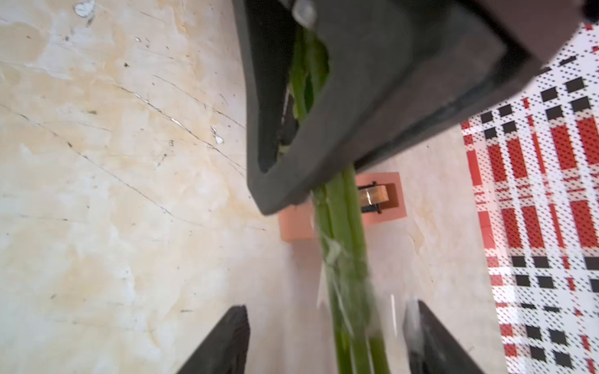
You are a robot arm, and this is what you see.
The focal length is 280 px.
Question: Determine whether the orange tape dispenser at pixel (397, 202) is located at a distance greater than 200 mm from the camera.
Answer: yes

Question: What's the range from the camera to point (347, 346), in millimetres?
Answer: 83

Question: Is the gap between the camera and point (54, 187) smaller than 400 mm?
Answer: yes

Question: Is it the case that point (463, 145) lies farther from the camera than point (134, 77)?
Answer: yes

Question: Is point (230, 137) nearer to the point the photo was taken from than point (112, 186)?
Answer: no

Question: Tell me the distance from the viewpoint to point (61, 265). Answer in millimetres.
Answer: 177

